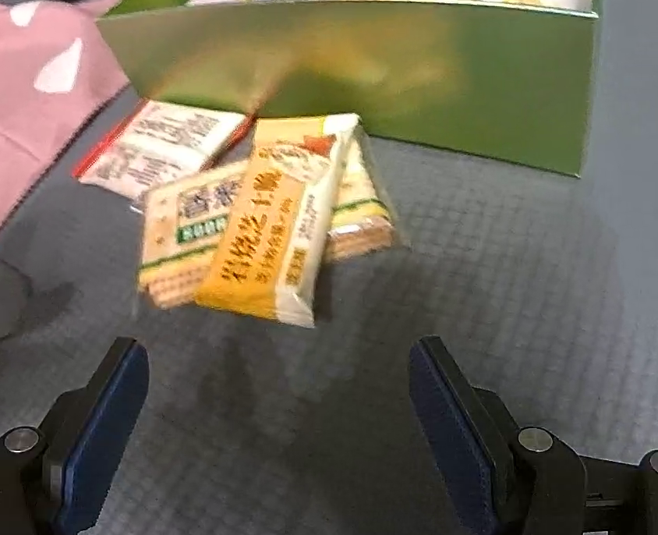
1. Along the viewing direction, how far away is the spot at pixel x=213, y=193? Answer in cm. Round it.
Approximately 19 cm.
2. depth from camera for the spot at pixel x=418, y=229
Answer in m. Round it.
Approximately 0.18 m.
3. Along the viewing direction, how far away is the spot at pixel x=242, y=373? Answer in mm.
Approximately 161 mm.
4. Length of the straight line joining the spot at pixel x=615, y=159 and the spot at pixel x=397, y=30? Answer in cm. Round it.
Approximately 10 cm.
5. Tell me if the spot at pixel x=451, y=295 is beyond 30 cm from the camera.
No.
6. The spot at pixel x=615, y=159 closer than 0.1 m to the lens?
No.
